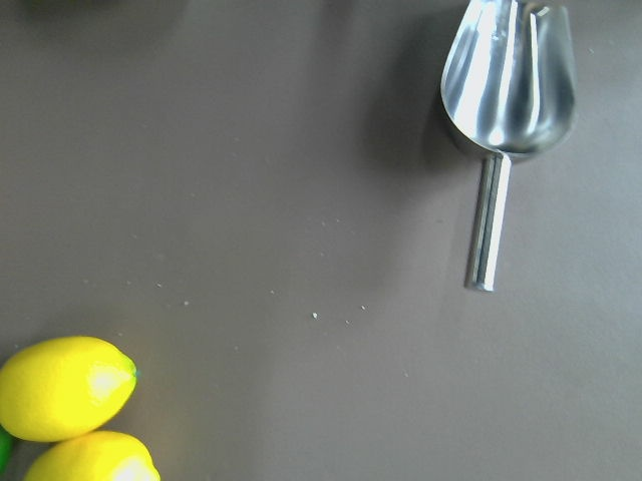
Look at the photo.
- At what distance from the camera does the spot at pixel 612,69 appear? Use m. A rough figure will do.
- 0.38 m
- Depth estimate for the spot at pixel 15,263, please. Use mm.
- 352 mm
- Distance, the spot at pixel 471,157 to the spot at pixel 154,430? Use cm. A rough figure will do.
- 32 cm
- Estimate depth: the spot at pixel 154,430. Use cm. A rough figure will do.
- 35 cm
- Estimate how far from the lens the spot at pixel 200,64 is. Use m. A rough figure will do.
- 0.37 m
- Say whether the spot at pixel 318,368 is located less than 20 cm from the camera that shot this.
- no
